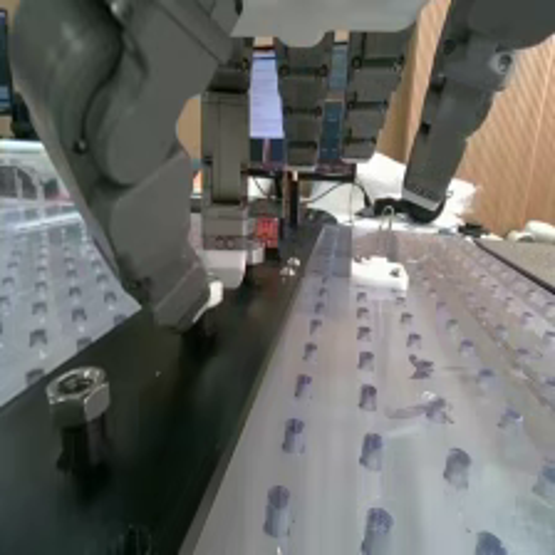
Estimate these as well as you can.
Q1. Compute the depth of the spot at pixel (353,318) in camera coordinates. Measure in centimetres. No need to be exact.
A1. 18 cm

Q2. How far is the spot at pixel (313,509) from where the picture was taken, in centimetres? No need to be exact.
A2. 8 cm

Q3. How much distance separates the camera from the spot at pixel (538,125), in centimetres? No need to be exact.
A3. 220 cm

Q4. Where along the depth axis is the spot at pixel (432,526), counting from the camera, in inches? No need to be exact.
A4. 3 in

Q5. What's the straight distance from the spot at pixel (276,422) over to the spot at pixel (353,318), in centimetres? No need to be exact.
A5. 9 cm

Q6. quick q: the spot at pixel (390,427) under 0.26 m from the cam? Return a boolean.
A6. true

